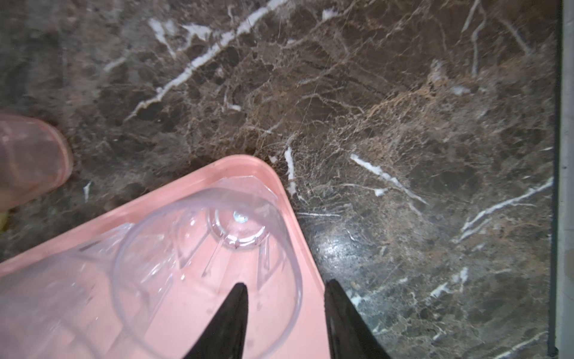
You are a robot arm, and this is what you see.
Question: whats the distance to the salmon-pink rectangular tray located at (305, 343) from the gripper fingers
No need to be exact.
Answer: 16 centimeters

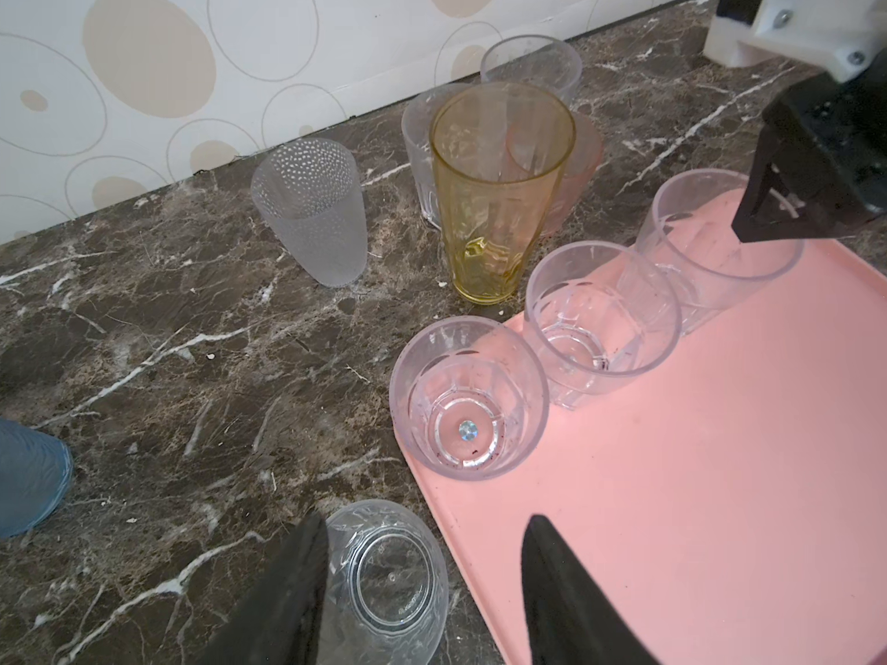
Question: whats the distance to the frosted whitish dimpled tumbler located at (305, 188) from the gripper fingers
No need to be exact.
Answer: 27 centimeters

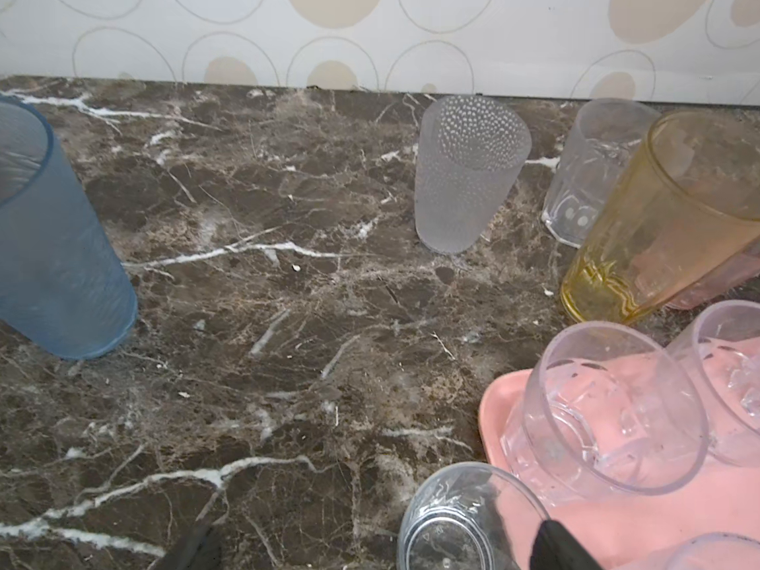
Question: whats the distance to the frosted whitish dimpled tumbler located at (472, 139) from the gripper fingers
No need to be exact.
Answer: 30 centimeters

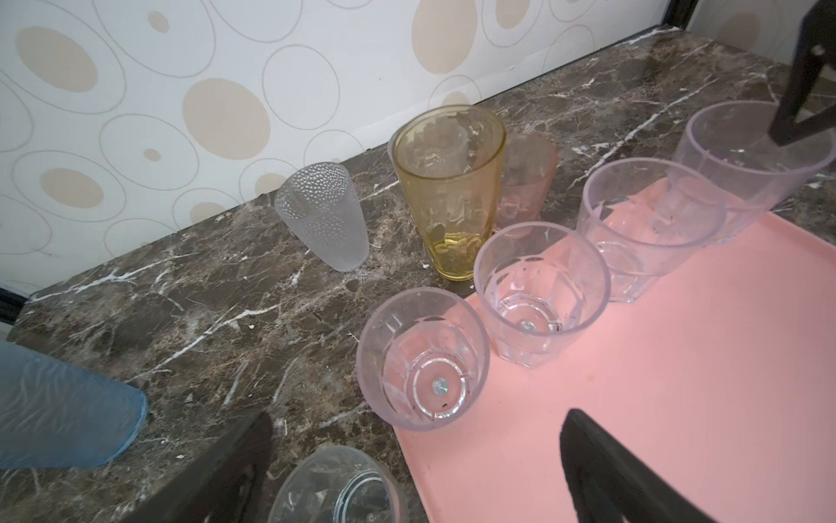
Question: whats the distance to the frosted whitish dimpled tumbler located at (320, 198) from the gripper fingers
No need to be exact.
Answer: 26 centimeters

